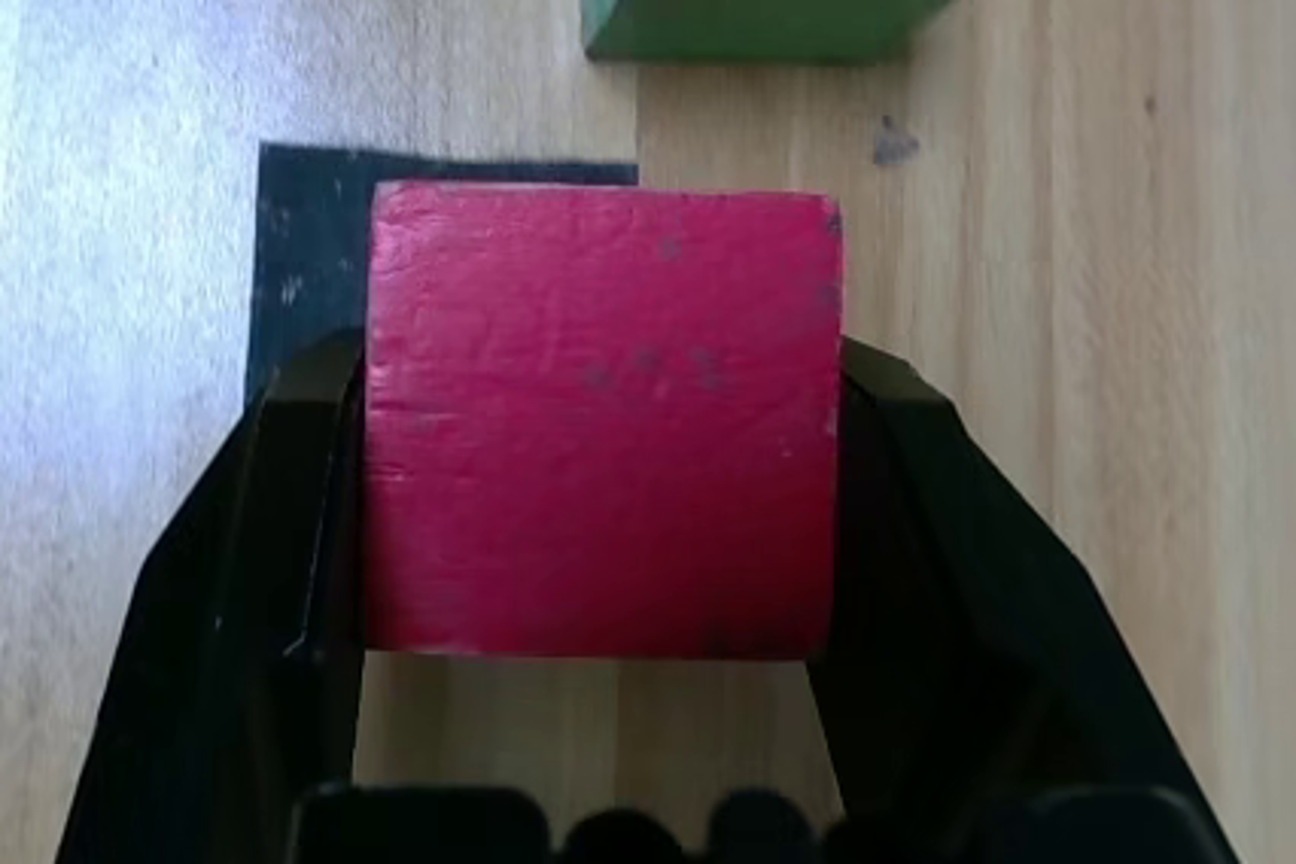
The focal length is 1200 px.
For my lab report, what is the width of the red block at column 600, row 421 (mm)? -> Approximately 40 mm.
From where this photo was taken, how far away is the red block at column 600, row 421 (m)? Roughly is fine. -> Maybe 0.10 m.
